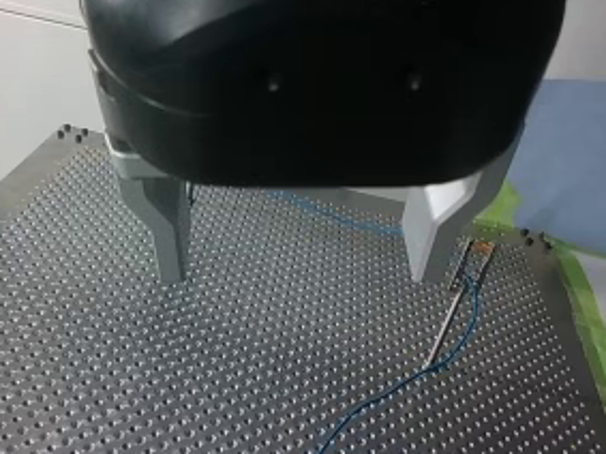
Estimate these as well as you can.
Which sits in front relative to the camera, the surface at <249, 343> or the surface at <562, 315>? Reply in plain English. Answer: The surface at <249, 343>.
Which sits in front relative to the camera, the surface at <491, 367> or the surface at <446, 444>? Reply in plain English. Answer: The surface at <446, 444>.
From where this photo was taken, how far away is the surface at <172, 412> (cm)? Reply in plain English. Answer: Maybe 60.1 cm.
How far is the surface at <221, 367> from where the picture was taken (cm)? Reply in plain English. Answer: The surface at <221, 367> sits about 66.6 cm away.
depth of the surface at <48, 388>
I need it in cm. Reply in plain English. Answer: The surface at <48, 388> sits about 58.8 cm away.
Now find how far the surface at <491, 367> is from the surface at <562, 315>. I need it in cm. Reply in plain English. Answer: I get 18.9 cm.
